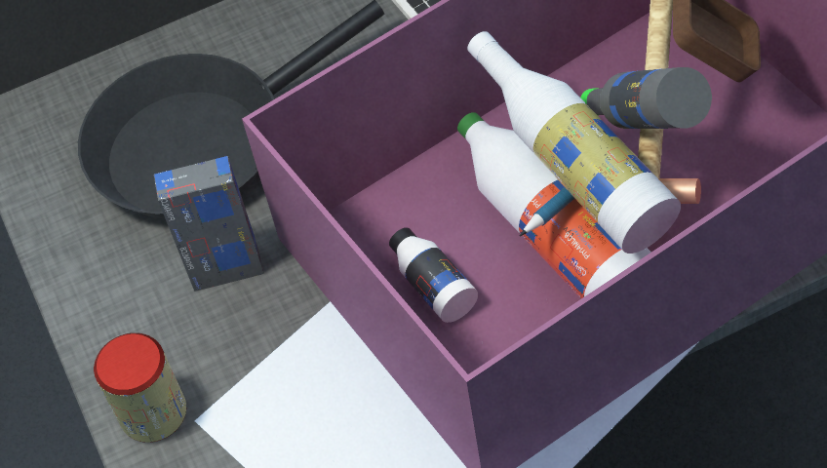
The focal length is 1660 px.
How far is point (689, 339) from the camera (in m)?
1.750
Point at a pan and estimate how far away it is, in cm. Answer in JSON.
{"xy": [185, 117], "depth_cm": 202.2}
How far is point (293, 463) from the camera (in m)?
1.738
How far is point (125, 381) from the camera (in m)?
1.689
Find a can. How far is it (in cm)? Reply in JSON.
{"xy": [140, 387], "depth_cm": 168.5}
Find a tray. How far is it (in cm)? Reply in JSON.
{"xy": [718, 36], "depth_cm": 181.8}
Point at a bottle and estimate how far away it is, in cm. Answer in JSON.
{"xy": [433, 276], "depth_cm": 179.1}
